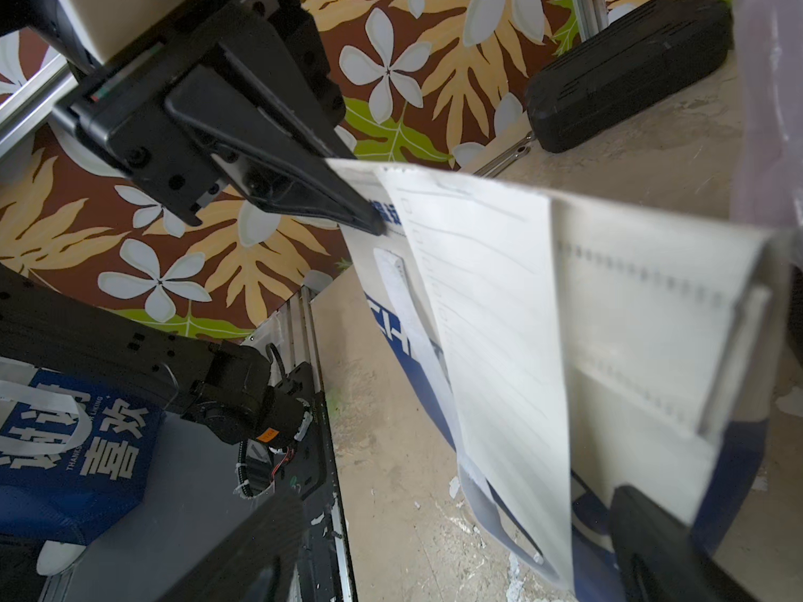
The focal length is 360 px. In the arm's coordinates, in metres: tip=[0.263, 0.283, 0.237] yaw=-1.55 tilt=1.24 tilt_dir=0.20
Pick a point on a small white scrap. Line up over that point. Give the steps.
Small white scrap: pixel (794, 404)
Spot straight below the gripper: (613, 594)
Gap right in the picture ≈ 0.149 m
Gap up in the picture ≈ 0.093 m
Picture right, in the arm's axes = (cos(yaw), sin(yaw)) = (cos(-1.55), sin(-1.55)) = (0.021, -1.000)
Picture up, in the arm's axes = (-sin(yaw), cos(yaw)) = (1.000, 0.021)
Move = gap right * picture right + gap up * picture up = 0.149 * (0.021, -1.000) + 0.093 * (1.000, 0.021) = (0.096, -0.147) m
New position = tip + move = (0.263, 0.283) + (0.096, -0.147) = (0.359, 0.136) m
Distance to move = sqrt(0.096^2 + (-0.147)^2) = 0.176 m
Lined up before moving (within 0.02 m)? 0.176 >= 0.02, so no
